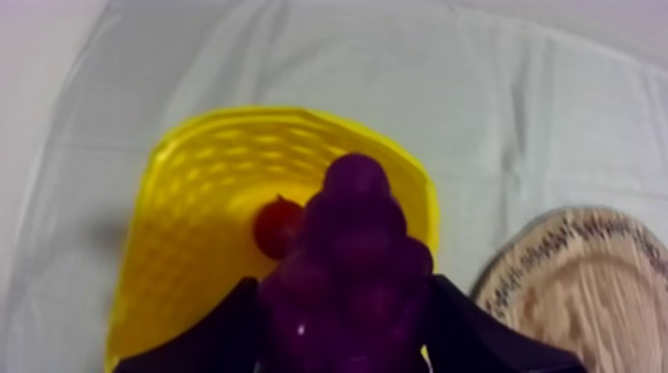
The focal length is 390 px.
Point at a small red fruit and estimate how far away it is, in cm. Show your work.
Position in the image: (279, 216)
Edge pixels: (264, 252), (287, 200)
Size in pixels = √((287 - 264)² + (252 - 200)²) = 57 px
Physical size ≈ 4.6 cm
Depth = focal length × physical size / size in pixels = 390 × 4.6 / 57 = 31.5 cm
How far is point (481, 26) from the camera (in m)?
0.408
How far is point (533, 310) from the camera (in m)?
0.304
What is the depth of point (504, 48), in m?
0.398
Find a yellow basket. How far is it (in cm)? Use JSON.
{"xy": [245, 155], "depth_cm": 28.6}
